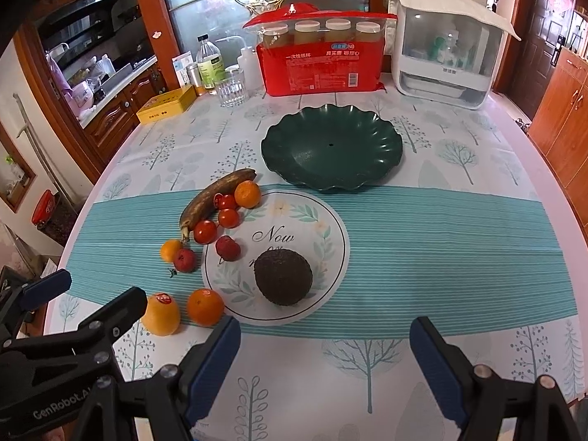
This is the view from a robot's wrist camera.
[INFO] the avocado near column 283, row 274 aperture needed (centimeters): 6.1
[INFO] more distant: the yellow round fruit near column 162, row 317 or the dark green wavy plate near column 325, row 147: dark green wavy plate
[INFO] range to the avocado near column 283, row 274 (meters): 0.257
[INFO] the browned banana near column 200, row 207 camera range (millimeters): 332
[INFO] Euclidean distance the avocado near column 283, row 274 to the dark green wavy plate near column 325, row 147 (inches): 10.3
